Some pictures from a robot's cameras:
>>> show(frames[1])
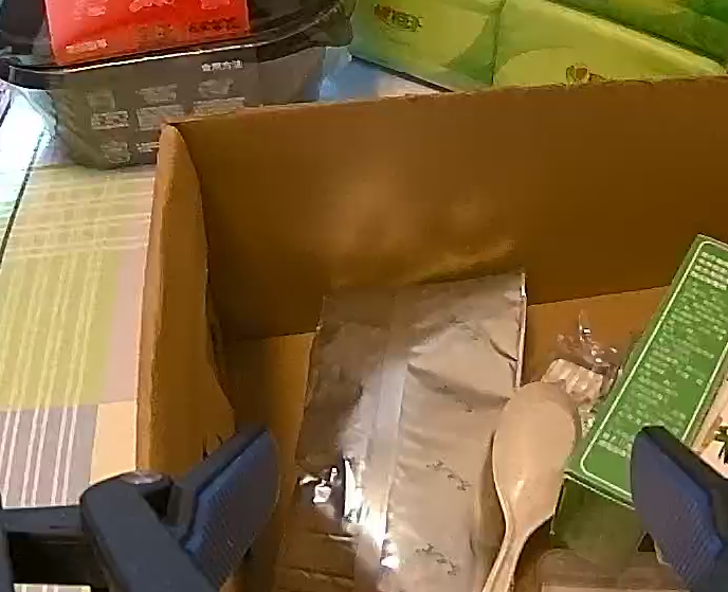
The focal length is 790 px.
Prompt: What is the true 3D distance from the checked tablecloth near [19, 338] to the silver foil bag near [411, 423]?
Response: 214 mm

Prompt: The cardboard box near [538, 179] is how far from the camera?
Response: 313 mm

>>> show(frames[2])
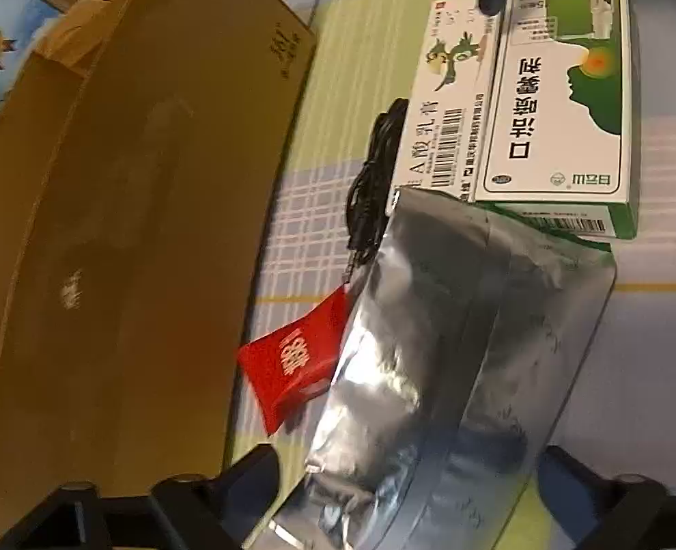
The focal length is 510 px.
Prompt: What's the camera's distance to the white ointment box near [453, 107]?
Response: 194 mm

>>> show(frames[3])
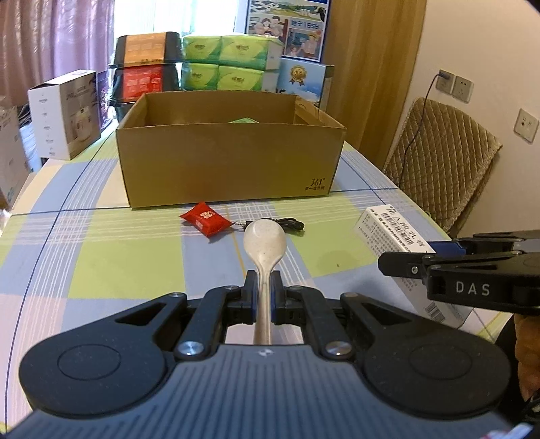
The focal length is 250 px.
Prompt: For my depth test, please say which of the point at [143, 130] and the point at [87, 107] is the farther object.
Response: The point at [87, 107]

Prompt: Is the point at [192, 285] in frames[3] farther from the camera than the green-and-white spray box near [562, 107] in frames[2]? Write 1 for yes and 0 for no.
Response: 1

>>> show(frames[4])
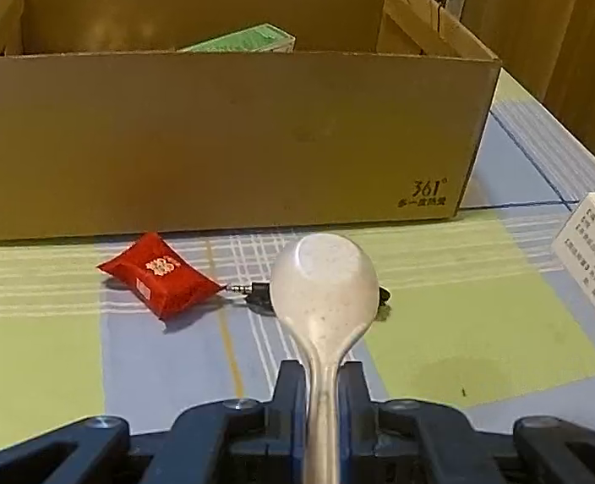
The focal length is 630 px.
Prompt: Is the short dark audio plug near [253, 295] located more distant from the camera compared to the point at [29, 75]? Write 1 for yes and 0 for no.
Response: 1

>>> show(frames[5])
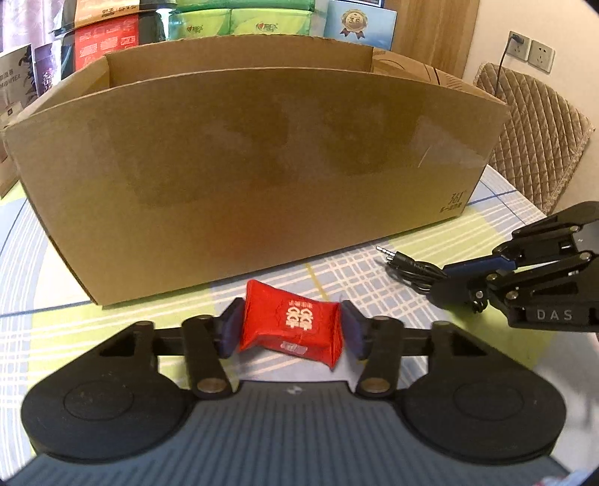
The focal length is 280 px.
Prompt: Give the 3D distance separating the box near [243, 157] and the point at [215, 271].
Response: 79 mm

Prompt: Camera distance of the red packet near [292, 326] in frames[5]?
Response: 139 mm

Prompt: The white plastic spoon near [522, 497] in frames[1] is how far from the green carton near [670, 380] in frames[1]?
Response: 65 mm

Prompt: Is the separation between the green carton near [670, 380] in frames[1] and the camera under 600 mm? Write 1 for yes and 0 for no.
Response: 1

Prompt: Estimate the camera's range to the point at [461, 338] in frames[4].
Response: 376 mm

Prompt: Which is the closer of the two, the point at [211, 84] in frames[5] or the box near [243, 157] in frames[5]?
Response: The point at [211, 84] in frames[5]

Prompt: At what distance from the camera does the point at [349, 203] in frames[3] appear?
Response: 442 mm

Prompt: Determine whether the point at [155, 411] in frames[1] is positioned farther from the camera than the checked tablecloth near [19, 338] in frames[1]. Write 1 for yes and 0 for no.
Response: 0

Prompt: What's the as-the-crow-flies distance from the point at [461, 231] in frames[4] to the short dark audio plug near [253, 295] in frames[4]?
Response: 178 mm

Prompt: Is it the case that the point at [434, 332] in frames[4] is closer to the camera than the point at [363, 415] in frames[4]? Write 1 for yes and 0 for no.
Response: 0

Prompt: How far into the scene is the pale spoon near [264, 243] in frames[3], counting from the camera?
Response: 178 mm

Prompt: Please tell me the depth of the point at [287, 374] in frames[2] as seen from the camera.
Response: 216 mm

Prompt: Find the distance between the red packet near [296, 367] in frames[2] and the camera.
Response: 214 mm

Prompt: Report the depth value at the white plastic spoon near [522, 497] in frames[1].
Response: 264 mm

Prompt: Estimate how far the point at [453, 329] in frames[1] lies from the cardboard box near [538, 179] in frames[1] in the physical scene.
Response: 70 mm

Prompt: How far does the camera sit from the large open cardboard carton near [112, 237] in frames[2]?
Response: 204 mm

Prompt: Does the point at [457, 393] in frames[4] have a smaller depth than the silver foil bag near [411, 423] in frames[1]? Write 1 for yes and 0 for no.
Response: 0

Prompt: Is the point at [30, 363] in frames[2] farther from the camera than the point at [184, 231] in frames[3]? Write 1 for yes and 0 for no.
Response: 0

